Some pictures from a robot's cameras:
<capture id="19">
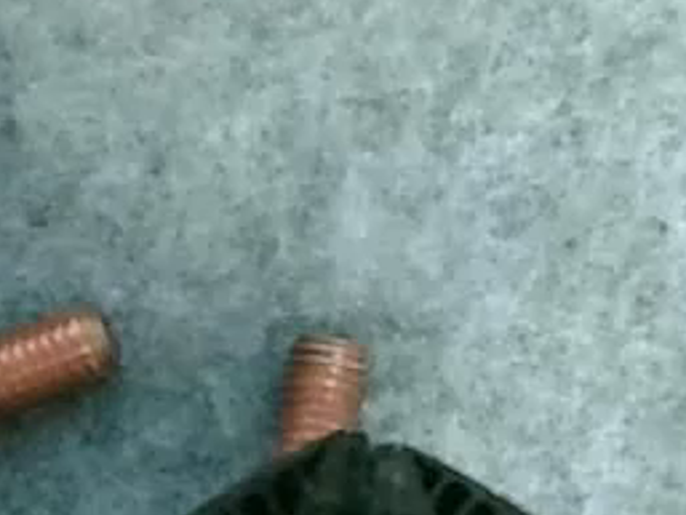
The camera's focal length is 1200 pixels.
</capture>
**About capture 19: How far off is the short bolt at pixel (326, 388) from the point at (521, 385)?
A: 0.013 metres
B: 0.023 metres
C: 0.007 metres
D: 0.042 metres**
B: 0.023 metres

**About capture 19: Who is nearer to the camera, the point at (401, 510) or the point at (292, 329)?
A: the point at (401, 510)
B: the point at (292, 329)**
A: the point at (401, 510)

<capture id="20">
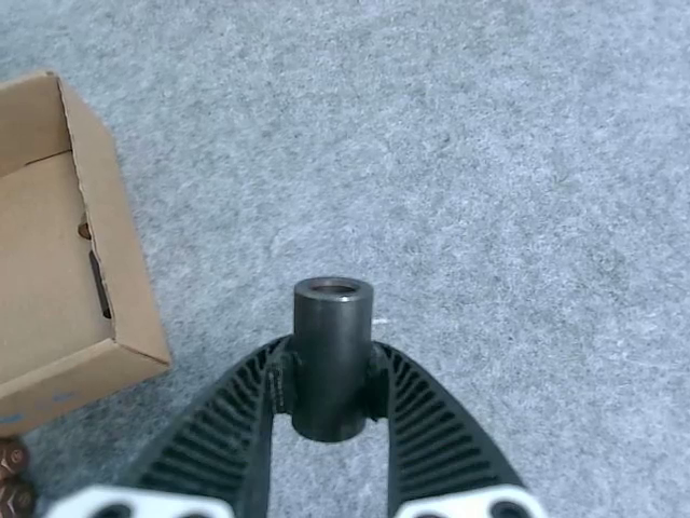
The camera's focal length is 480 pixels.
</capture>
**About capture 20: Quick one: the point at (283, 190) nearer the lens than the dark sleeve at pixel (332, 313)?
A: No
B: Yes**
A: No

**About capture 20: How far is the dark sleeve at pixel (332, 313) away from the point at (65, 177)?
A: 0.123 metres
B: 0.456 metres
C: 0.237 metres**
C: 0.237 metres

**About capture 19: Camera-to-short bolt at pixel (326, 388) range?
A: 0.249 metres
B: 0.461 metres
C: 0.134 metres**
C: 0.134 metres

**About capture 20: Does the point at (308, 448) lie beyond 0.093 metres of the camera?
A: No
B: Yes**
B: Yes

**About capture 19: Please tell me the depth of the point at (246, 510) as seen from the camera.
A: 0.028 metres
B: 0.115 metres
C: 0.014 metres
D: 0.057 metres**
B: 0.115 metres

